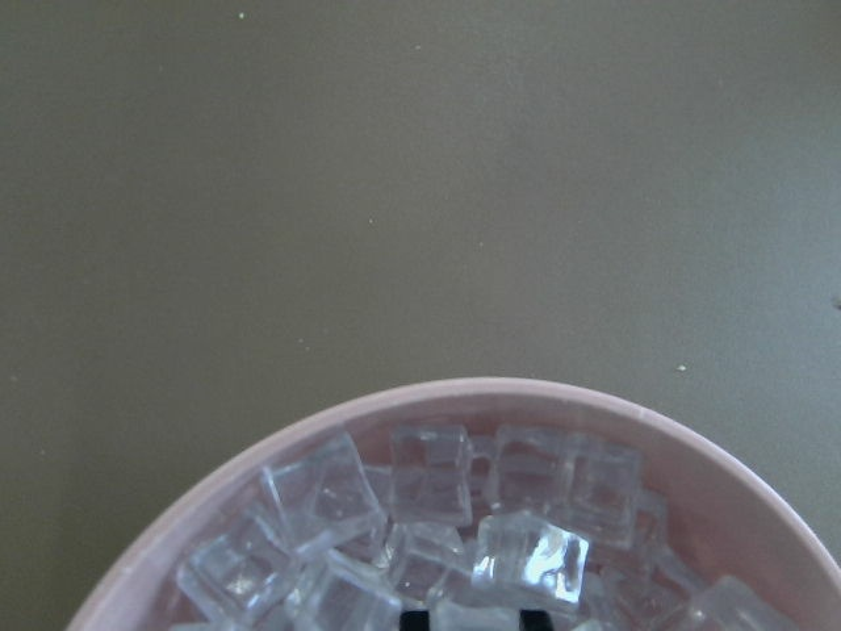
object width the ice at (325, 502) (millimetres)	24
